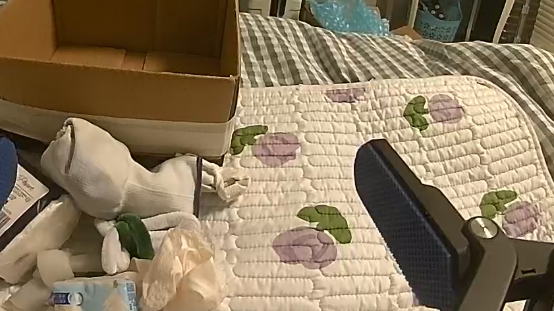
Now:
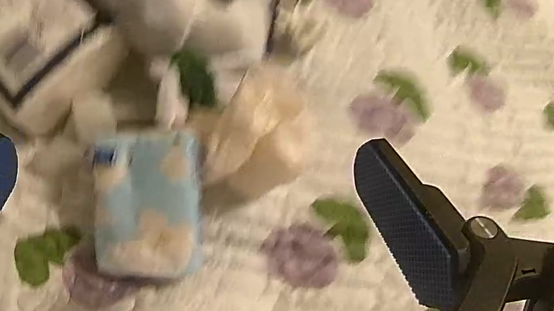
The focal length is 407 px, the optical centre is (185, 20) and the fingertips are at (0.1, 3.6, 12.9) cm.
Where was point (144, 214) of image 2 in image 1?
out of view
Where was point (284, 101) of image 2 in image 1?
[196, 250]
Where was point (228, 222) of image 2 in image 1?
out of view
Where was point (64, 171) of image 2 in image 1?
[34, 310]
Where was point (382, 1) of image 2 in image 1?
[307, 142]
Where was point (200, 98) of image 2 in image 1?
[137, 251]
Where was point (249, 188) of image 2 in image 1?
out of view
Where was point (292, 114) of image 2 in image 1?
[202, 259]
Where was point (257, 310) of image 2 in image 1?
out of view
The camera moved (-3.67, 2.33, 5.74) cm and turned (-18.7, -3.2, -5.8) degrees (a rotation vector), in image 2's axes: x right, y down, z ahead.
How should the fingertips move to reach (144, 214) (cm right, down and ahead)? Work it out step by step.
Match in image 1: out of view, so can't triangulate
Estimated depth ≈ 17.2 cm
Right of the camera ≈ -1.9 cm
Down from the camera ≈ 9.0 cm
From the fingertips = (right, down, depth) - fingertips = (-1.9, 9.0, 17.2) - (0.1, 3.6, 12.9) = (-2.0, 5.4, 4.3) cm
Would closing now pinch that exact spot? no
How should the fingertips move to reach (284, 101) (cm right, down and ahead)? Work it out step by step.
Match in image 1: (196, 250)
Lens distortion: large, but it mostly cancels out here
With the camera's turn undone = (196, 250) rotated by (18.7, 3.2, 5.8) degrees = (202, 99)
Disparity in x = 202 - 284 = -82 px
Pixels from centre = 202 - 185 = 17 px
Depth = (focal length × move right - pixels from centre × move ahead) / disparity = (407 × (-3.67) - 17 × 5.74) / (-82) = (-1493.69 - 97.58) / (-82) = -1591.27 / (-82) = 19.4 cm
Right of the camera ≈ 4.9 cm
Down from the camera ≈ 4.0 cm
From the fingertips = (right, down, depth) - fingertips = (4.9, 4.0, 19.4) - (0.1, 3.6, 12.9) = (4.8, 0.4, 6.5) cm
Would closing now pinch that exact spot? no
